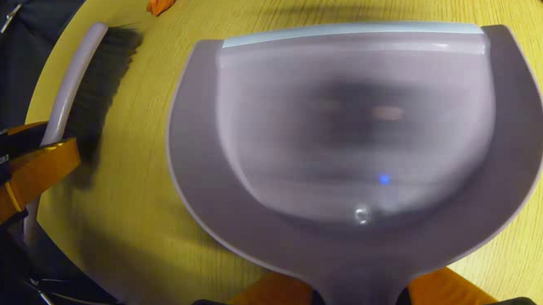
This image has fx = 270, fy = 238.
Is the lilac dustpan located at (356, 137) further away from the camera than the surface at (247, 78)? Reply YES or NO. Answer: NO
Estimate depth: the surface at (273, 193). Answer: It's roughly 15.0 centimetres from the lens.
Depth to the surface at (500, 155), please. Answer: Maybe 9.8 centimetres.
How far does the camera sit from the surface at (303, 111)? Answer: Depth: 15.2 centimetres.
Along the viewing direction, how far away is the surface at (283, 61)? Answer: It's 16.0 centimetres away.
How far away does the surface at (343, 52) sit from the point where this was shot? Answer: About 14.6 centimetres.
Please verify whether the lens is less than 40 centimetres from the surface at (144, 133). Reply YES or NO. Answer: YES
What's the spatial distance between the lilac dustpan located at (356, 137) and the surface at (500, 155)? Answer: ~8.3 centimetres
